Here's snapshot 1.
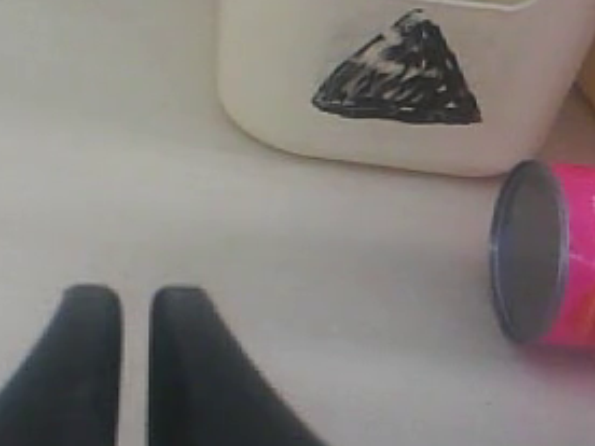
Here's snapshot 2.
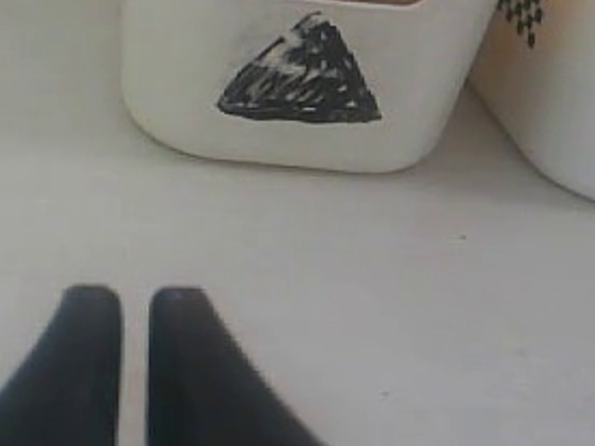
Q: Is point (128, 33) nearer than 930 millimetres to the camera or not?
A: yes
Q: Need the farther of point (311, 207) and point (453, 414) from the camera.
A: point (311, 207)
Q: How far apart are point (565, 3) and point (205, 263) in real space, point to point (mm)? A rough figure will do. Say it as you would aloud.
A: two hundred nine millimetres
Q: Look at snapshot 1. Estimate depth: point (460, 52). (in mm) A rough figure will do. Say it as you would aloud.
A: four hundred fifty-four millimetres
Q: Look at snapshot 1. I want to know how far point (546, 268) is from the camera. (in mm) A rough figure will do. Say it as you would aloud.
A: three hundred ninety-five millimetres
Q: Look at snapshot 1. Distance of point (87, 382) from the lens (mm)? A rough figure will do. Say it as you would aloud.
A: ninety-one millimetres
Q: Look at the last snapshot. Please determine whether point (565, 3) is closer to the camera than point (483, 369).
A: no
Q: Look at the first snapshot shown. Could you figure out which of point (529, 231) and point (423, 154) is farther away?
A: point (423, 154)
